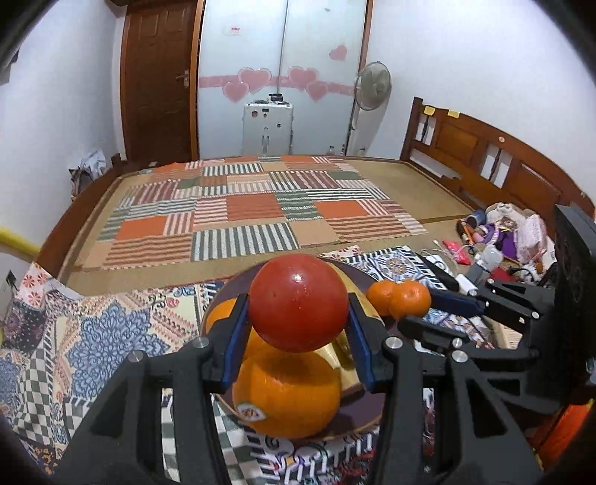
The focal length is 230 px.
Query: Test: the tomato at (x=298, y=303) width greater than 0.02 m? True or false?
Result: true
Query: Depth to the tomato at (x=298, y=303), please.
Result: 0.088 m
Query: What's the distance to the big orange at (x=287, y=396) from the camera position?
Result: 0.097 m
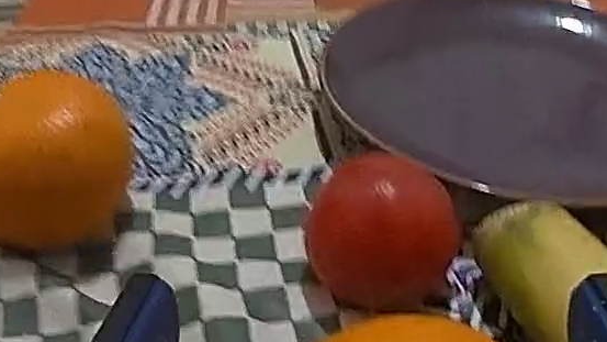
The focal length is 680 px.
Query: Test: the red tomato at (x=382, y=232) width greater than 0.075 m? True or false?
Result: false
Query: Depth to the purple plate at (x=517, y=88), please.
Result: 0.322 m
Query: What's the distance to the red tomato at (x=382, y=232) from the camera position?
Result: 0.194 m
